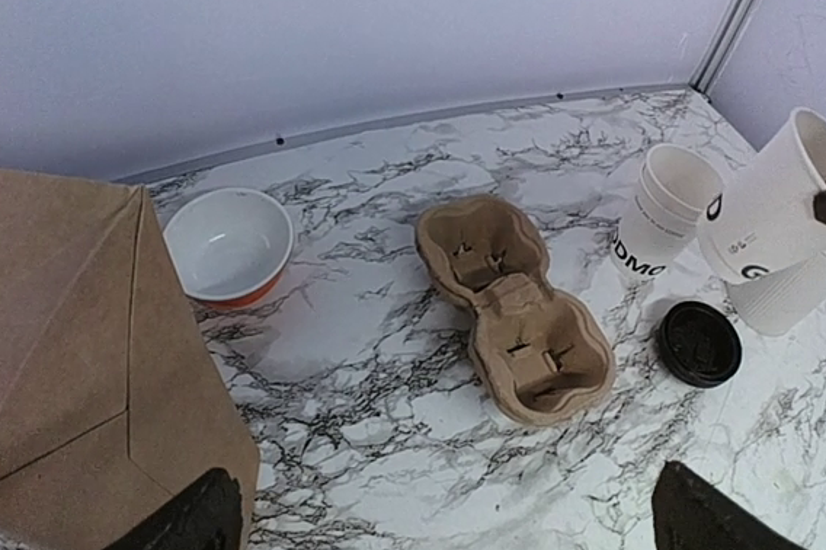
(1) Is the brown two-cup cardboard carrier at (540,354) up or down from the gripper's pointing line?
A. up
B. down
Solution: B.
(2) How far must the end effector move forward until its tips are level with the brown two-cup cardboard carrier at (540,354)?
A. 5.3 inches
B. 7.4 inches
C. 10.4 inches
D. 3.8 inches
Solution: C.
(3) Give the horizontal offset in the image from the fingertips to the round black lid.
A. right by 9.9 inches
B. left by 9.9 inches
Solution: A.
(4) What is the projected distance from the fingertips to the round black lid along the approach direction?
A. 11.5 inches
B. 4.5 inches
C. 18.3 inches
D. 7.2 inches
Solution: A.
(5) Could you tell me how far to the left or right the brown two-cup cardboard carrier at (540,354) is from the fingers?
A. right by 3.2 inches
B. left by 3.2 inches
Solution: A.
